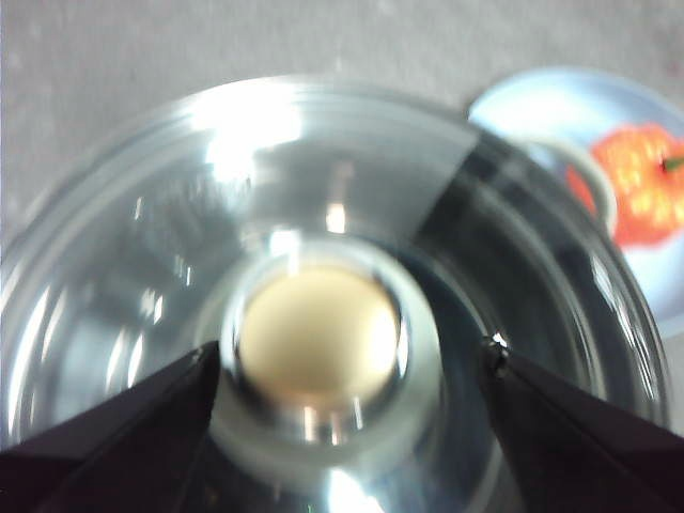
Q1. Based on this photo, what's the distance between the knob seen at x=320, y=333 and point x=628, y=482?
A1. ~6.6 centimetres

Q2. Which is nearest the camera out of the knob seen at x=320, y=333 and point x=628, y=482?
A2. Point x=628, y=482

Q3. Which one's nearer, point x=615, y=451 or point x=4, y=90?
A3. Point x=615, y=451

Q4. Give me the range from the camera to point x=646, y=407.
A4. ~17.2 centimetres

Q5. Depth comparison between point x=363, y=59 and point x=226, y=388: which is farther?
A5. Point x=363, y=59

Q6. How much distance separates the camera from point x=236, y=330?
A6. ~11.6 centimetres

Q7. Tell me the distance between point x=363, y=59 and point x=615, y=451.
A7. ~36.7 centimetres

